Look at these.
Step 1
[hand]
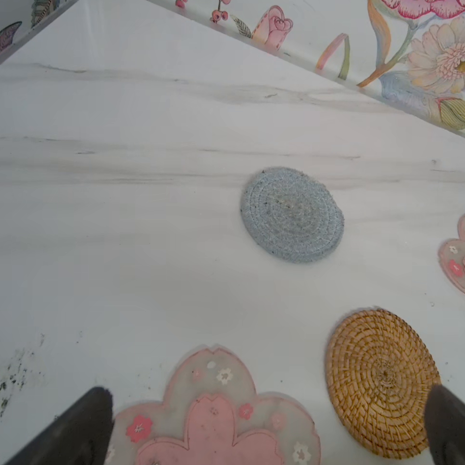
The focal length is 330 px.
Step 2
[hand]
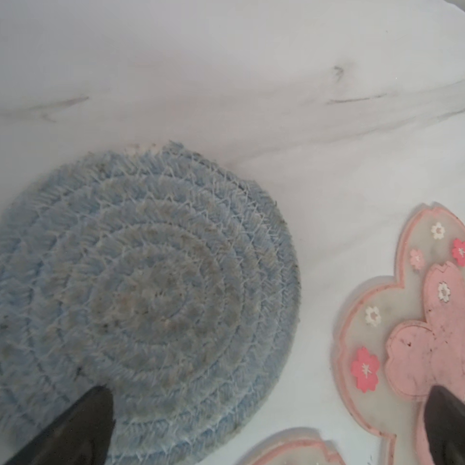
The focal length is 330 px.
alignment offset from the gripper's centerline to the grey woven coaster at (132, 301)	Left 4.5 cm, then up 1.5 cm
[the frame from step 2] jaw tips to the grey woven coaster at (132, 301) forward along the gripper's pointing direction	2.7 cm
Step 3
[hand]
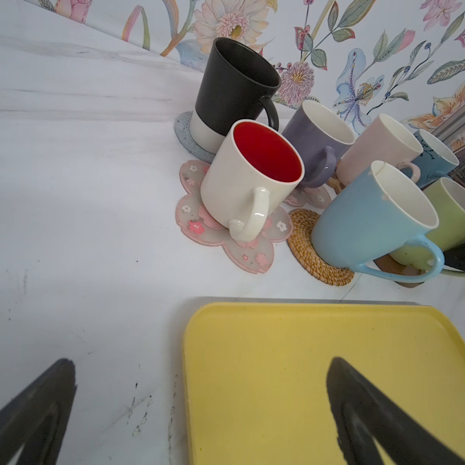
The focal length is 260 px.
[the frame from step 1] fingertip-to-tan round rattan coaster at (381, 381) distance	21.4 cm
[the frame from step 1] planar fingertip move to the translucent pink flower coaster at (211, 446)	Left 3.8 cm, then down 14.0 cm
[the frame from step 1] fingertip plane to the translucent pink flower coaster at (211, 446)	7.3 cm
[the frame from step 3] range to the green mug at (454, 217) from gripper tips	37.8 cm
